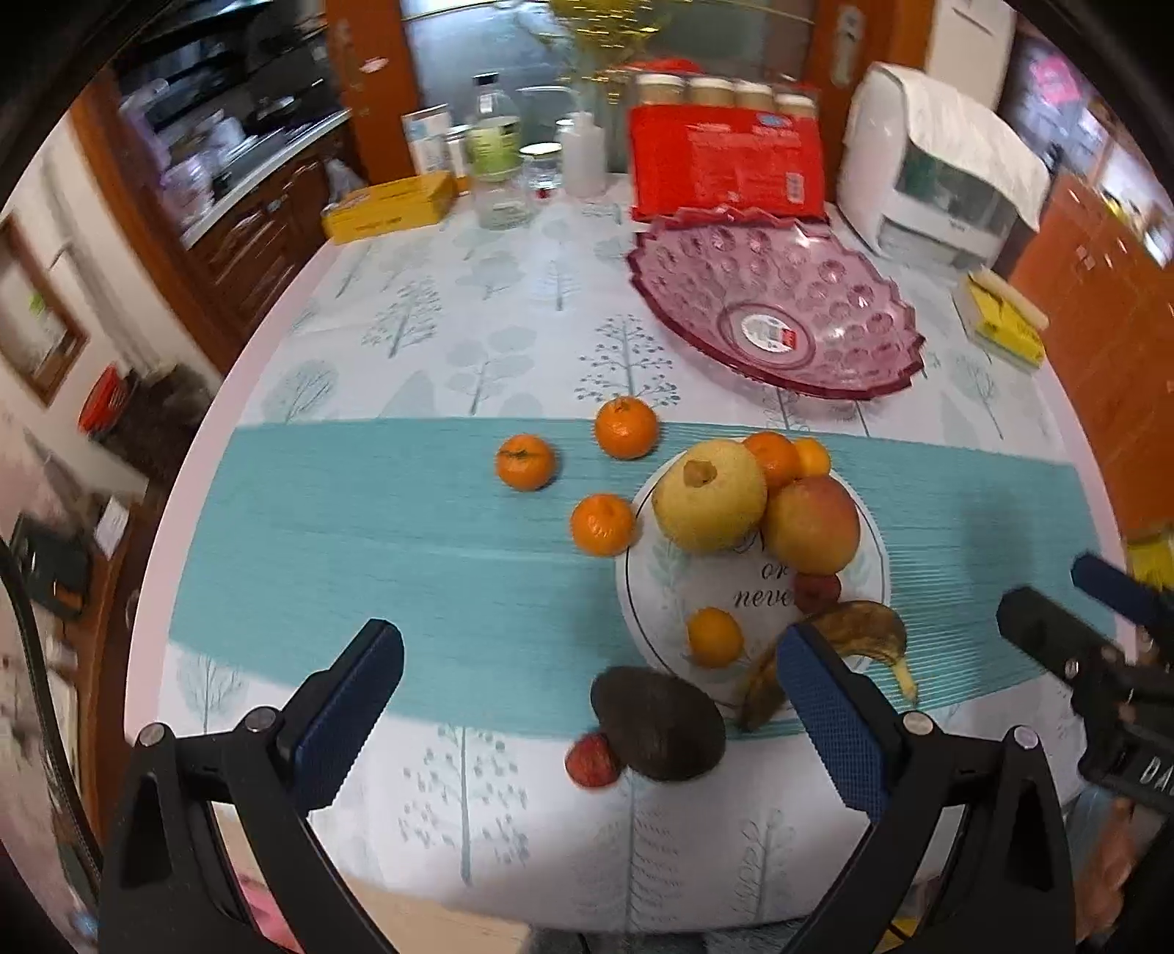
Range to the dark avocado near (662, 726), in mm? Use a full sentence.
From the viewpoint of this photo, the dark avocado near (662, 726) is 201 mm away.
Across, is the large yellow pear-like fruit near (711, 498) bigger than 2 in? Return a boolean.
true
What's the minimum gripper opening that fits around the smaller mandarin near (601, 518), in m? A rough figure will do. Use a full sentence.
From the image, the width of the smaller mandarin near (601, 518) is estimated at 0.04 m.
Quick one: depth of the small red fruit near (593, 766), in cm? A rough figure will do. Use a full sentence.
The small red fruit near (593, 766) is at a depth of 21 cm.
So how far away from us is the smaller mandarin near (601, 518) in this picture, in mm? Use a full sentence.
Measured from the camera, the smaller mandarin near (601, 518) is 271 mm away.
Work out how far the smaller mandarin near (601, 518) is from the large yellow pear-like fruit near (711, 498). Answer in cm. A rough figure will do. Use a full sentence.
The estimated distance from the large yellow pear-like fruit near (711, 498) to the smaller mandarin near (601, 518) is 7 cm.
